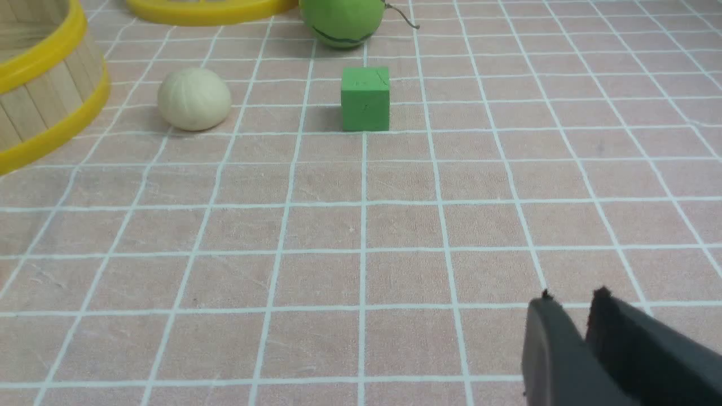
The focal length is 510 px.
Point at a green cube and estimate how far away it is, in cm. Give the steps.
Location: (364, 82)
Opposite edges: (365, 67), (365, 130)
Size in the image = 130 − 67 = 63 px
Physical size ≈ 4.6 cm
Depth = focal length × physical size / size in the image = 510 × 4.6 / 63 = 37.2 cm
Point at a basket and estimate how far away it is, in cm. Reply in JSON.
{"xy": [53, 74], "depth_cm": 35.2}
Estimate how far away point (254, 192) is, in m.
0.331
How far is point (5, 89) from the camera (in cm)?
32.5
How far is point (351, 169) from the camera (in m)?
0.346
